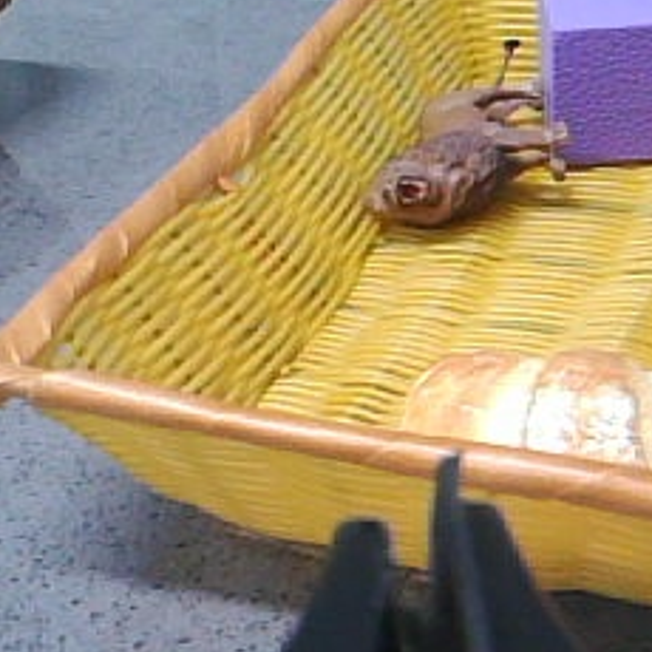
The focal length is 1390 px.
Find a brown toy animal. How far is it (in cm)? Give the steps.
Location: (471, 151)
Edge pixels: (370, 190), (533, 125)
Apparent size = sqrt((533 - 370)**2 + (190 - 125)**2) = 175 px
True size ~ 6.8 cm
Distance = focal length * true size / apparent size = 1390 * 6.8 / 175 = 54.0 cm
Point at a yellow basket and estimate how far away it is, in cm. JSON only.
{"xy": [239, 341], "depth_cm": 44.0}
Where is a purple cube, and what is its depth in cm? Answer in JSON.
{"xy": [622, 29], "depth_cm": 53.6}
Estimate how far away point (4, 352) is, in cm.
35.2
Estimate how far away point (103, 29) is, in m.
0.785
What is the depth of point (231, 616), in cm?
36.1
